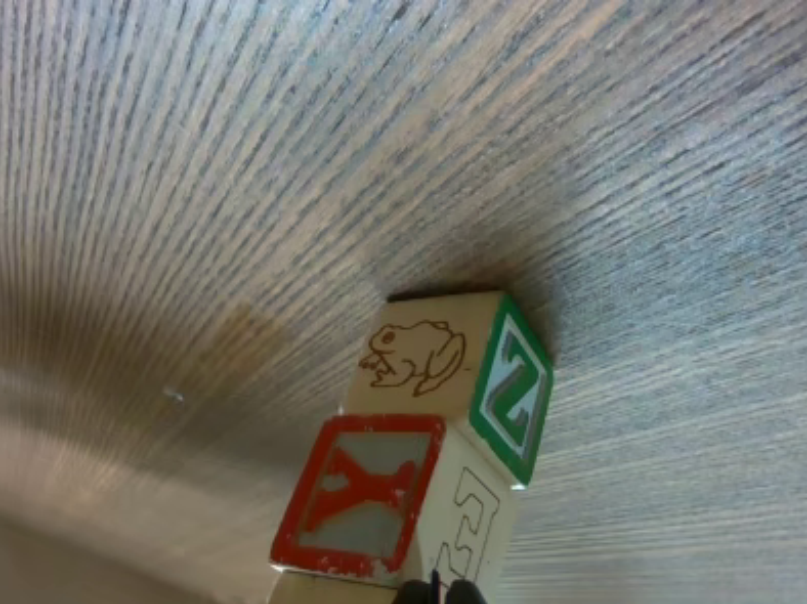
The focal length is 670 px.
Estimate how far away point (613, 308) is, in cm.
12.7
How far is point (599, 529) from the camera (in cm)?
23.0
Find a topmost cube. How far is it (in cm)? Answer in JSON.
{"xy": [453, 357], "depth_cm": 12.6}
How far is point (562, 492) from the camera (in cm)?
21.0
